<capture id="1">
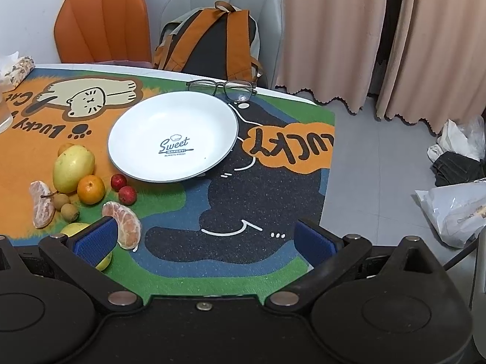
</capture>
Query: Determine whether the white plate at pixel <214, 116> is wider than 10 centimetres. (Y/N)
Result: Y
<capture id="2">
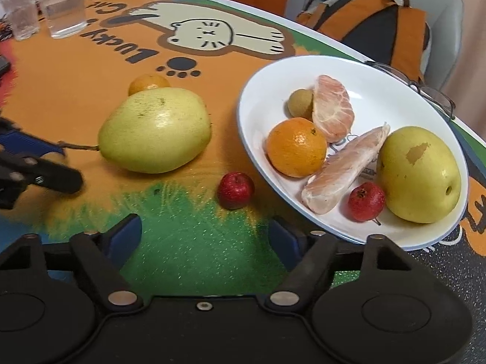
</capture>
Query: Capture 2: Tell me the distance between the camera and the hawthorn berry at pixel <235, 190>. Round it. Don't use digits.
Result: seventeen centimetres
